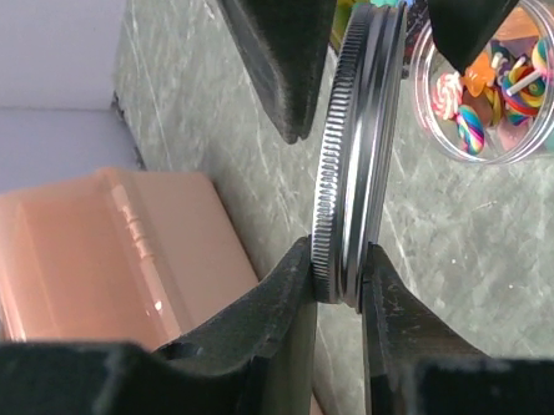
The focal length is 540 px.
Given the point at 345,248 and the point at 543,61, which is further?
the point at 543,61

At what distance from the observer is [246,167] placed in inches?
21.96

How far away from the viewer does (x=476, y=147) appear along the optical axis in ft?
0.835

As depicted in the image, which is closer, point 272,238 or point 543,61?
point 543,61

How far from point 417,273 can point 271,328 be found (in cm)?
30.7

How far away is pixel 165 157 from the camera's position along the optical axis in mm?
733

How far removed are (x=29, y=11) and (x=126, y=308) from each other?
1.510 ft

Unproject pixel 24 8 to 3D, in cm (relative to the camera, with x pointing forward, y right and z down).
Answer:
(73.2, -31.5, -25.4)

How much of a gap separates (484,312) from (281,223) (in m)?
0.233

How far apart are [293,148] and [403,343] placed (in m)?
0.411

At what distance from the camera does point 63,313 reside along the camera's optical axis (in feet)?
1.548

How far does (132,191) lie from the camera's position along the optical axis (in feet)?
1.771

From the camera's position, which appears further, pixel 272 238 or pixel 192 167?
pixel 192 167

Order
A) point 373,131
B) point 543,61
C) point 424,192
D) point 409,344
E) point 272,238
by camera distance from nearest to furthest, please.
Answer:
1. point 409,344
2. point 373,131
3. point 543,61
4. point 424,192
5. point 272,238

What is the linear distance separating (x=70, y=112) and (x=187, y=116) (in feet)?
1.079

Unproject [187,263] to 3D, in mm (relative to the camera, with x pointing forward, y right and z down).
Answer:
(519, -79, 51)

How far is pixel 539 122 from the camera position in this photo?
0.767 ft

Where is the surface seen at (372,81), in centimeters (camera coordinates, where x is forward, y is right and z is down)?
(11.1, 2.0, -2.6)

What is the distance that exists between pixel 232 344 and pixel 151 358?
4.1 cm

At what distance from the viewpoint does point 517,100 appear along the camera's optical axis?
0.779 ft

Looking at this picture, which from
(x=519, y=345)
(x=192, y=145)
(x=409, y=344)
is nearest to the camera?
(x=409, y=344)

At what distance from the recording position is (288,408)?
83 mm

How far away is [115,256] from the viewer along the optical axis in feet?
1.677
